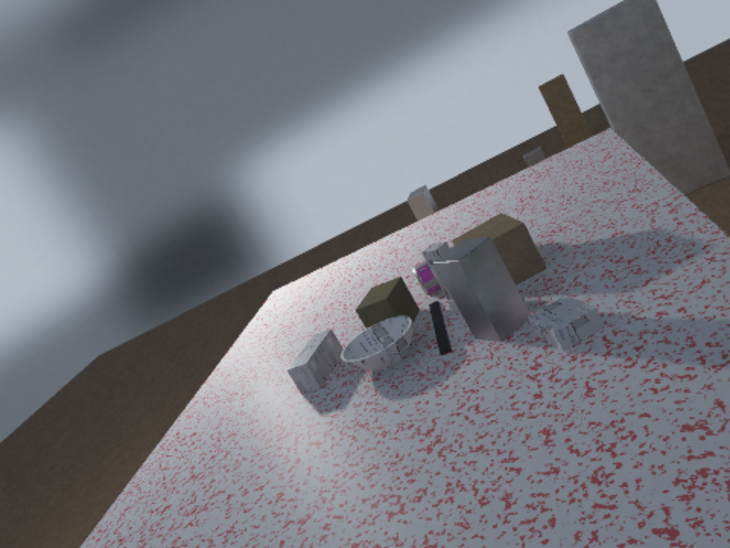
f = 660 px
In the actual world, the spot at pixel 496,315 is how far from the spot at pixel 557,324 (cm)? 9.7
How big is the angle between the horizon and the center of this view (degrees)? 14
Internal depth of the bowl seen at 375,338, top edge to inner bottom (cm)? 3.5
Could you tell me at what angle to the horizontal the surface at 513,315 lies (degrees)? 90
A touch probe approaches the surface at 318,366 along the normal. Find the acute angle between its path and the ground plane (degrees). 0
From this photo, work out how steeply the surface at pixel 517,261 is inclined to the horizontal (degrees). 90
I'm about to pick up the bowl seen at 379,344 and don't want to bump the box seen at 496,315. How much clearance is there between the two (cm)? 8.4
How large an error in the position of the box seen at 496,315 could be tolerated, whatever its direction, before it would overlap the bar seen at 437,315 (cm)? 3.3
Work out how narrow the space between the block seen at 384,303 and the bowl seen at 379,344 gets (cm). 1.4
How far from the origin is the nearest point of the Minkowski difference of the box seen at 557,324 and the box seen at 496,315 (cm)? 4.1
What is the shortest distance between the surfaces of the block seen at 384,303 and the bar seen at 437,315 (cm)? 1.9
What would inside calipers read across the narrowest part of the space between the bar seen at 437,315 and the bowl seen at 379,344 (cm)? 3.2
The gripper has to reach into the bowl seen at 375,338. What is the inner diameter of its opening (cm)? 10.6
